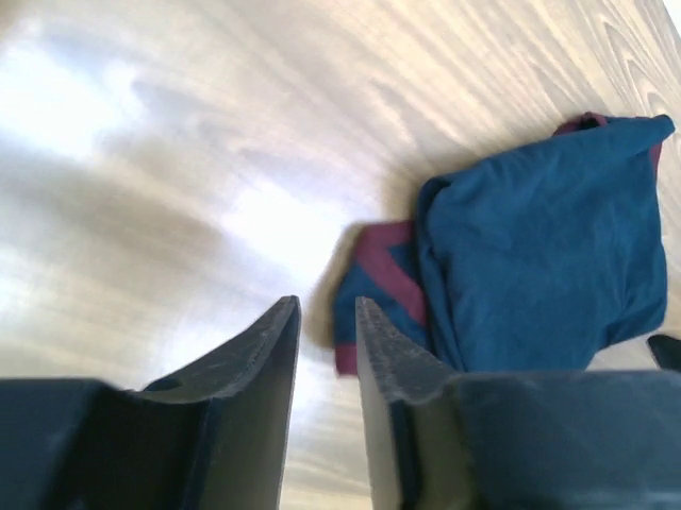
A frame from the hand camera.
<question>How far away does pixel (13, 226) sit from the point where this was shot, in mm?</question>
<answer>178 mm</answer>
<question>What is the distance between pixel (69, 171) and pixel (329, 137), measured point to point, in mm?</question>
<answer>130 mm</answer>
<question>does pixel (579, 139) sit further than 210 mm away from the lens</question>
<answer>yes</answer>
<question>how far away is pixel (17, 148) from pixel (241, 369)
I need it in mm.</question>
<answer>163 mm</answer>
<question>Pixel (69, 171) — depth, in mm?</question>
<answer>183 mm</answer>
<question>What's the distance from my viewpoint to pixel (329, 137), in mm?</question>
<answer>238 mm</answer>
<question>Which is at less depth: pixel (17, 148) or pixel (241, 369)?</question>
<answer>pixel (241, 369)</answer>
